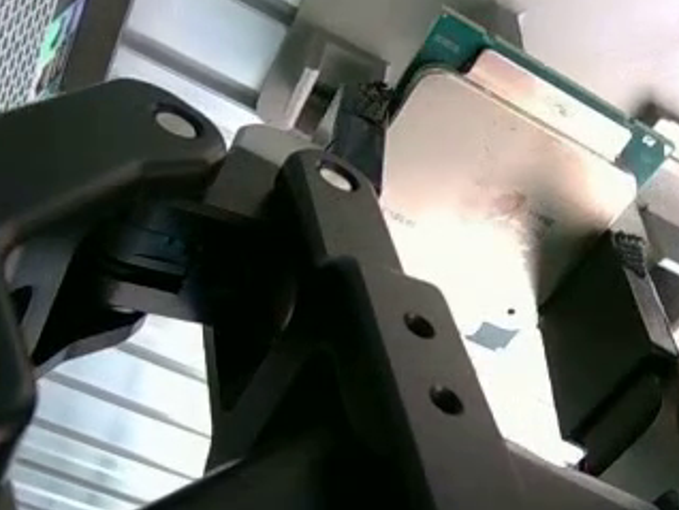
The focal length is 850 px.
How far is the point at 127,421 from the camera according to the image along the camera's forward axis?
0.480 m

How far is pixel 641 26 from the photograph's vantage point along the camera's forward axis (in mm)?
330

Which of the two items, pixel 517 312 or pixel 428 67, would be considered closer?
pixel 428 67

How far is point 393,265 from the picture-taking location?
4.03 inches

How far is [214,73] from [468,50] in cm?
24.1

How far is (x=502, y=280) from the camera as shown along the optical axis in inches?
6.23

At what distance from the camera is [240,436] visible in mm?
103

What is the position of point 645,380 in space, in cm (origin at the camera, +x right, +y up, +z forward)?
(4.9, -2.0, 13.0)

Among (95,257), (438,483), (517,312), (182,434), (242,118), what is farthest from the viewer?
(182,434)

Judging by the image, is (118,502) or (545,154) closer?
(545,154)

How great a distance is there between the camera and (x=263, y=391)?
0.336ft

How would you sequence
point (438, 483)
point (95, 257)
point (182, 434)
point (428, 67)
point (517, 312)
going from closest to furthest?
point (438, 483), point (95, 257), point (428, 67), point (517, 312), point (182, 434)

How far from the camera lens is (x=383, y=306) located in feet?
0.294

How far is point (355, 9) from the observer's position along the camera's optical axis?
1.112 ft

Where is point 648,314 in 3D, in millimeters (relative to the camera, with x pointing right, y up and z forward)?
(52, -10, 138)

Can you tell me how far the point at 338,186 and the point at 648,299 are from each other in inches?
2.46

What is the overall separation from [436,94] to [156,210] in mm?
54

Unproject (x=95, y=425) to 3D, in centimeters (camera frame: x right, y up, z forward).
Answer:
(-13.7, -9.7, 48.4)

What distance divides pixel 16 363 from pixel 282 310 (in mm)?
44

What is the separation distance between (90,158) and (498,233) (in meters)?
0.079

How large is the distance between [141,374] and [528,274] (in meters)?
0.338

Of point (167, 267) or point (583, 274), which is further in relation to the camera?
point (583, 274)

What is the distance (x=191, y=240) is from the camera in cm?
10.9
